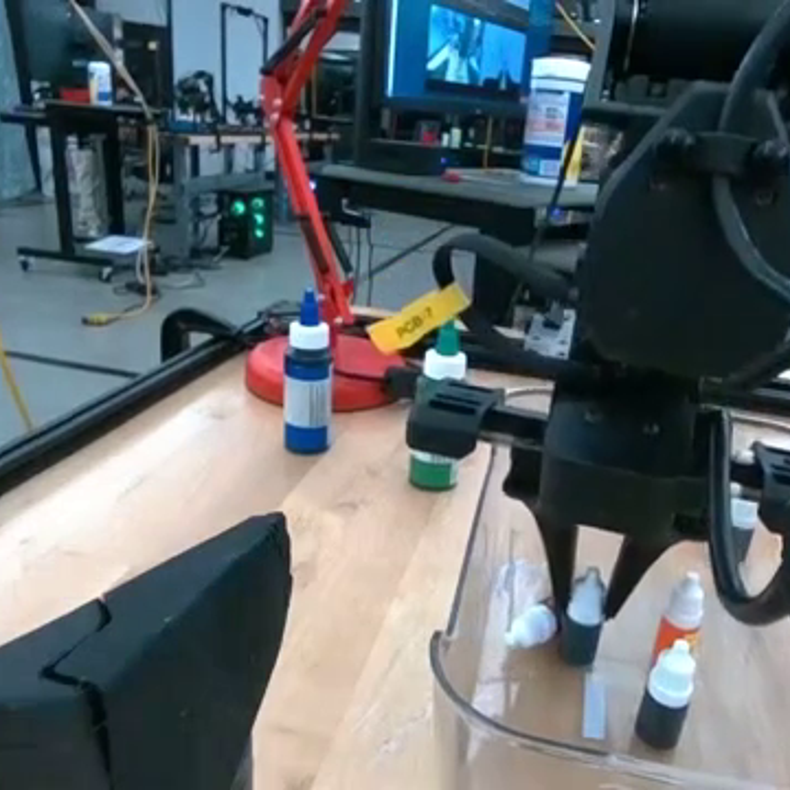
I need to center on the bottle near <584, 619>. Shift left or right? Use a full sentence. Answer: Relative to the gripper, the bottle near <584, 619> is on the right.
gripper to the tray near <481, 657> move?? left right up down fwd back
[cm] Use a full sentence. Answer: Along the gripper's own axes, the tray near <481, 657> is offset from the fingertips by 0.3 cm left, 17.6 cm down and 18.2 cm forward.
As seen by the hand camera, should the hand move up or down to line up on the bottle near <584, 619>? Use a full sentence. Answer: To point straight at the bottle near <584, 619>, the robot's hand shifts in its camera picture down.
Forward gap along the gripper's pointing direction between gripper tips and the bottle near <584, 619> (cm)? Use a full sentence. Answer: Only counting the approach direction, the bottle near <584, 619> is forward of the fingertip plane by 17.6 cm.
